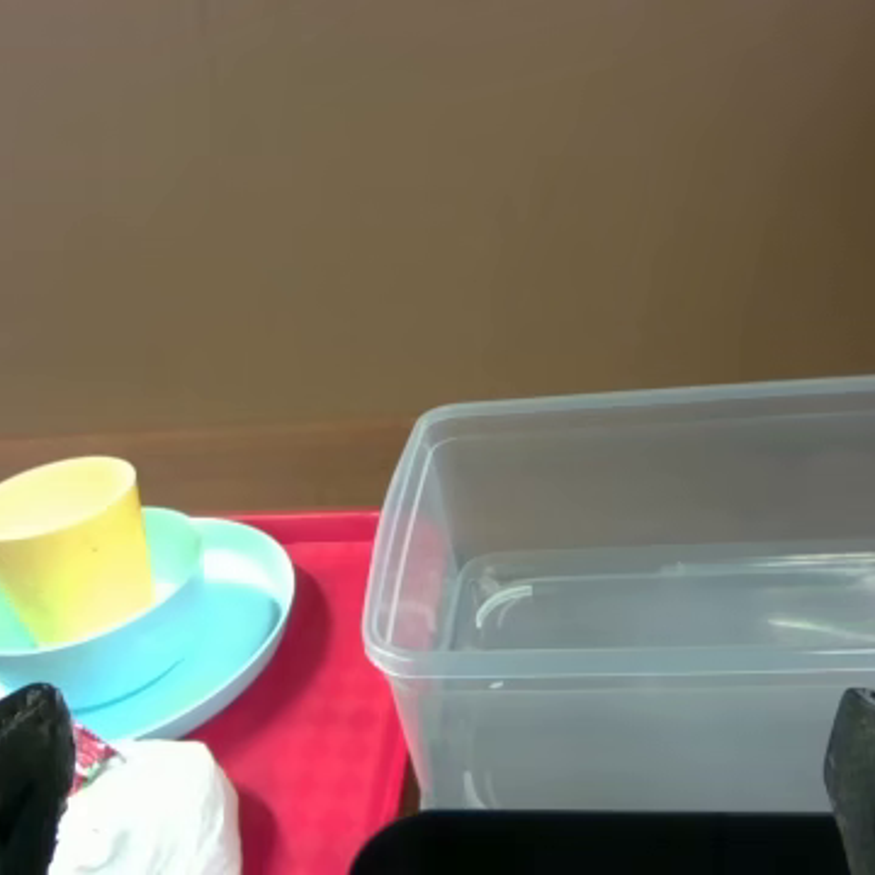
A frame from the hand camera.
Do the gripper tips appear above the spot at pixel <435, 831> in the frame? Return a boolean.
True.
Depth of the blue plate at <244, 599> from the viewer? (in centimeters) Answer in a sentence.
The blue plate at <244, 599> appears at a camera distance of 40.9 cm.
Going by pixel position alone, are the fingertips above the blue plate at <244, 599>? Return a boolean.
False.
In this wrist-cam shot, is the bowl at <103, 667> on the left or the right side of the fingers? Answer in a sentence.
In the photo, the bowl at <103, 667> is found to the left of the gripper.
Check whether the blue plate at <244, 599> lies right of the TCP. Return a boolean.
false
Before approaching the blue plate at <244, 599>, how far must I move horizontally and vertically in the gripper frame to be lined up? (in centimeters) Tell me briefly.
It's 10.8 cm left and 17.6 cm down.
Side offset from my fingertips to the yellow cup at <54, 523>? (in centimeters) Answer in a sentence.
Relative to the jaws, the side-to-side position of the yellow cup at <54, 523> is 17.9 cm left.
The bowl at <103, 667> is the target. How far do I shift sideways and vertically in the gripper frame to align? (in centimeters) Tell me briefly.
You'd move 15.1 cm left and 16.1 cm down.
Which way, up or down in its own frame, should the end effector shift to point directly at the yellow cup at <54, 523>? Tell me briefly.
It's down in the gripper's frame.
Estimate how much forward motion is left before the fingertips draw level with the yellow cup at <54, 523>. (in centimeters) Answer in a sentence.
To be level with the yellow cup at <54, 523>, the gripper must still advance 23.2 cm.
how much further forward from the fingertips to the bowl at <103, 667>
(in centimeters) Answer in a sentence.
The remaining forward travel before the fingers are even with the bowl at <103, 667> is 19.3 cm.
